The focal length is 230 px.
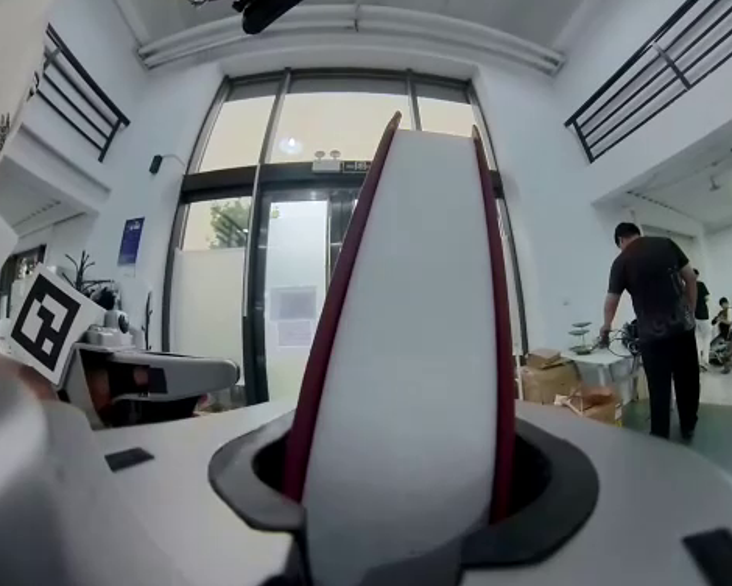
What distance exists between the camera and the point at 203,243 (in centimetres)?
216.8

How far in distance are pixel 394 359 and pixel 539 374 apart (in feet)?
6.536

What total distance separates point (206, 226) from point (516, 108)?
393.4cm

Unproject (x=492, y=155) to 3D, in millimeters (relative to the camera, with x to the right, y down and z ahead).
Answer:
(1498, -1670, 2296)

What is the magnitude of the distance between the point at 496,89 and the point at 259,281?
3667 millimetres

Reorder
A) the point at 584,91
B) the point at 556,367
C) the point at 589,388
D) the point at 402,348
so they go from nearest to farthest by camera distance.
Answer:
the point at 402,348 < the point at 589,388 < the point at 556,367 < the point at 584,91

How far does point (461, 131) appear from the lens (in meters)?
2.450

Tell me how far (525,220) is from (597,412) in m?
1.792

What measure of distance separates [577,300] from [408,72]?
11.913 feet

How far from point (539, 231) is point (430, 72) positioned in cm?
276.1

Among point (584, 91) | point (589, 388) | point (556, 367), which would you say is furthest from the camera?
point (584, 91)

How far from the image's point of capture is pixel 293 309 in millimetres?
2051

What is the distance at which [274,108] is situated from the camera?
2.302 meters

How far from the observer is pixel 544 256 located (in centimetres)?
187.6

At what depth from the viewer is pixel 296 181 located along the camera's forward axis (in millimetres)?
2155

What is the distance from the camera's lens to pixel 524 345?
203.7cm

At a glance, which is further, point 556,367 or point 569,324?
point 569,324

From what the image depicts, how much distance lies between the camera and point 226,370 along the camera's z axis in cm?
20.2

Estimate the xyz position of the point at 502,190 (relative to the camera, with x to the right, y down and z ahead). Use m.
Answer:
(1.514, -1.149, 2.217)

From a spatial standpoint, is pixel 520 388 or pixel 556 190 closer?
pixel 520 388

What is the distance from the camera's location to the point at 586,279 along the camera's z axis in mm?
1847

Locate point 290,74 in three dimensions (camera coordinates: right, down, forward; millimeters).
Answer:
(-1144, -2943, 2435)

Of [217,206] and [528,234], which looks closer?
[528,234]
